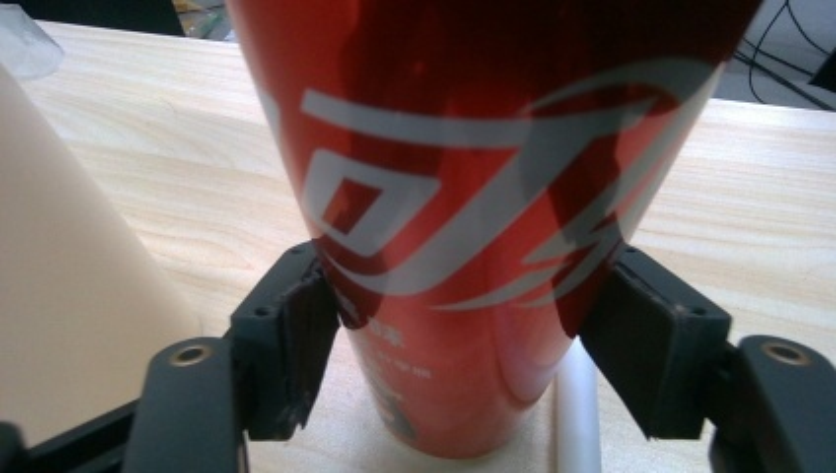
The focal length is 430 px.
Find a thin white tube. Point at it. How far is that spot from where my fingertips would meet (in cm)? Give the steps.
Where the fingertips would meet: pixel (451, 261), depth ≈ 11.2 cm
Thin white tube: pixel (576, 387), depth ≈ 14.3 cm
Forward = object depth - fingertip depth = 14.3 - 11.2 = 3.1 cm
Right of the fingertips ≈ 4.4 cm
Down from the fingertips ≈ 4.4 cm
Total distance = √(forward² + right² + down²) = √(3.1² + 4.4² + 4.4²) = 7.0 cm
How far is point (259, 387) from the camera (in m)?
0.07
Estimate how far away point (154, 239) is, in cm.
19.1
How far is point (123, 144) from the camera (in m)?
0.23
